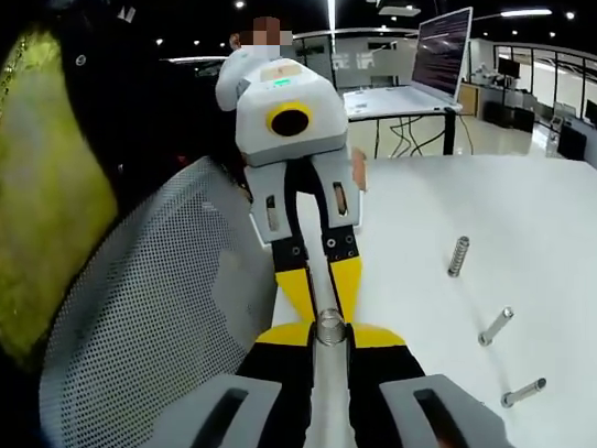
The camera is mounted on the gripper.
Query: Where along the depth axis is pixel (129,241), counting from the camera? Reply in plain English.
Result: About 17.6 cm from the camera.
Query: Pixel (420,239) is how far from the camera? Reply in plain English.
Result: I'd estimate 30.1 cm.
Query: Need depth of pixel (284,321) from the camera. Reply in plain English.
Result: The depth is 24.8 cm.
